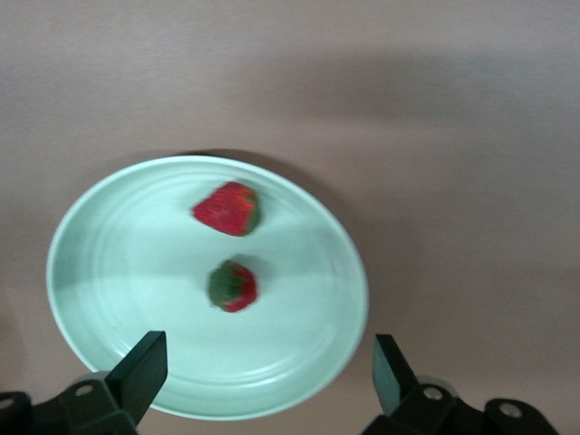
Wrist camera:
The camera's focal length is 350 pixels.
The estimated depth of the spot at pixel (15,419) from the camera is 94 mm.
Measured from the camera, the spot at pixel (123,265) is 234 mm away.
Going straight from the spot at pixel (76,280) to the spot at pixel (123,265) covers 29 mm.
